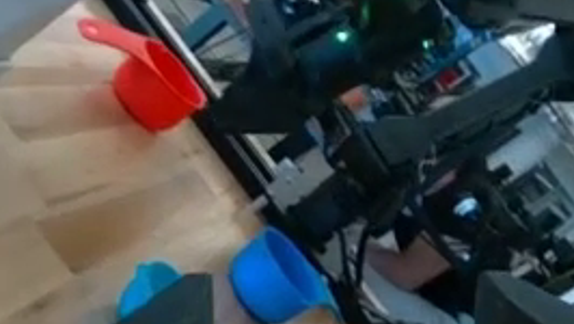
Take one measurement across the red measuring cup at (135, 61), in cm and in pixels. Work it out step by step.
True span ≈ 10.8 cm
Opposite edges: (105, 21), (180, 121)
Span in pixels = sqrt((180 - 105)^2 + (121 - 21)^2) = 125 px
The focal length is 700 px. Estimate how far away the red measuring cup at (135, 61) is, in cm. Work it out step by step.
Distance from the camera = focal length * true span / span in pixels = 700 * 10.8 / 125 = 60.5 cm
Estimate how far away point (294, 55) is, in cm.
58.4
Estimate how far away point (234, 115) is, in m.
0.61
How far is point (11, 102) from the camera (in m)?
0.47
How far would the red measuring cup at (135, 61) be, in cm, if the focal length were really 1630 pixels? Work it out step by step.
Distance from the camera = focal length * true span / span in pixels = 1630 * 10.8 / 125 = 140.8 cm
